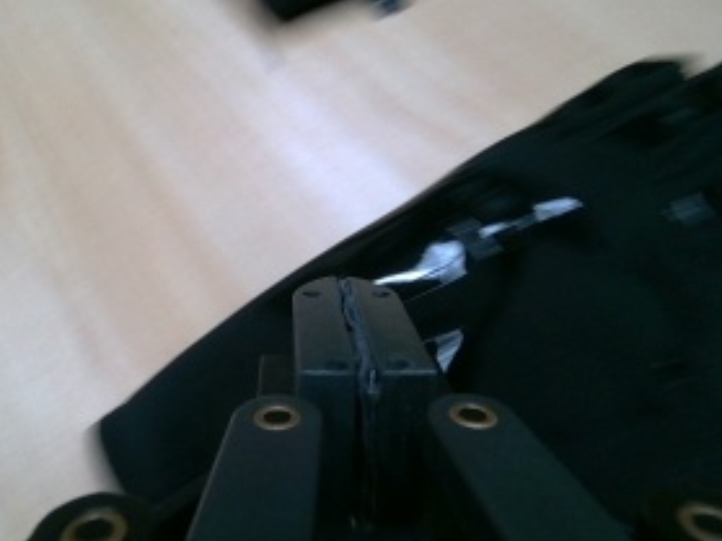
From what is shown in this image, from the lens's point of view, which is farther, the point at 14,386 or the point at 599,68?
the point at 599,68

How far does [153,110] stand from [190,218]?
0.136 ft

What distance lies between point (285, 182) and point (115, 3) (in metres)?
0.096

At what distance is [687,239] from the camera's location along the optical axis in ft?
0.520

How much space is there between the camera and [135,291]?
0.141 m

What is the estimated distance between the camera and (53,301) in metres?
0.138

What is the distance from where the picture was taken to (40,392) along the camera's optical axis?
5.03 inches

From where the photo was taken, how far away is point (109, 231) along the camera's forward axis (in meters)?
0.148

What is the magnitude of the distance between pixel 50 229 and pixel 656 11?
0.675 feet

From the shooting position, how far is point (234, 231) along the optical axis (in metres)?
0.151

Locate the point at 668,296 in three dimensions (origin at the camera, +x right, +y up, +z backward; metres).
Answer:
(0.073, -0.006, -0.144)

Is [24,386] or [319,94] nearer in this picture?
[24,386]

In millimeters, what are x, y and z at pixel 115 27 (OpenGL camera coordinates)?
(-82, 82, -181)

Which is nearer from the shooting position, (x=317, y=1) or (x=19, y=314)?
(x=19, y=314)

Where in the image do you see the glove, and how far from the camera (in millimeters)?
[656, 286], 147 millimeters

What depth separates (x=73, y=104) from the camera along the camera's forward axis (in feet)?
0.546

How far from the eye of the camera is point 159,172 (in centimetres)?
15.7

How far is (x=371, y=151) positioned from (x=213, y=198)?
48 millimetres
